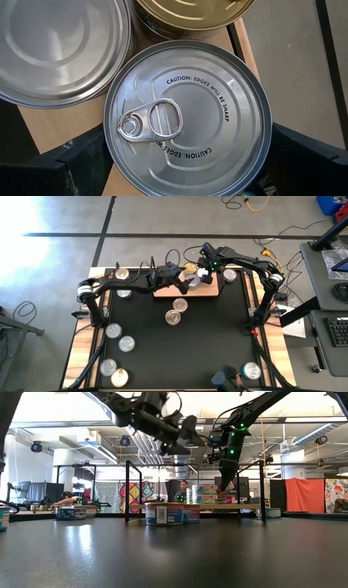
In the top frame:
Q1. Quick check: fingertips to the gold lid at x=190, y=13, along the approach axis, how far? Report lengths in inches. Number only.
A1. 0.4

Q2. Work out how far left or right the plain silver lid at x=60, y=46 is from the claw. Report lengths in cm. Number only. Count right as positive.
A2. -6.8

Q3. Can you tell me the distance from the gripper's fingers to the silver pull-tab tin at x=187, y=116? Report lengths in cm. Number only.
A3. 2.2

